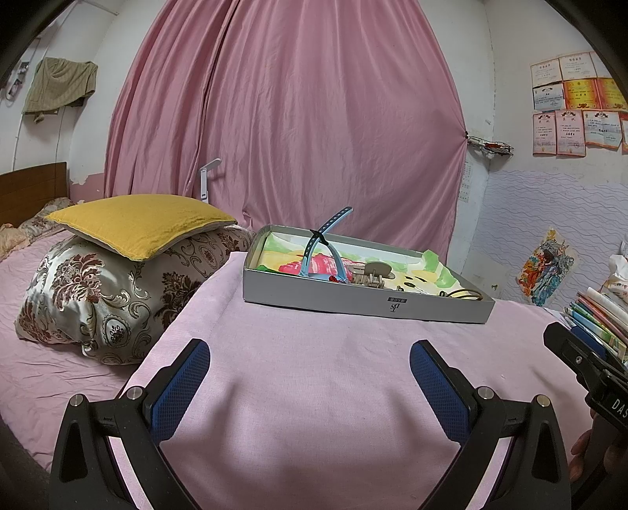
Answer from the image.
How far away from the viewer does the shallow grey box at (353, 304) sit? 25.2 cm from the camera.
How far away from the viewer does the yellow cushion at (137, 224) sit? 41.1 cm from the camera.
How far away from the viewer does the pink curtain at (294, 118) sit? 115.2 cm from the camera.
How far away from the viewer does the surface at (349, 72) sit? 100.5 cm from the camera.
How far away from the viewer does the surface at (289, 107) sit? 113.2 cm from the camera.
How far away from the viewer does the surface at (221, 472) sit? 8.6 cm from the camera.
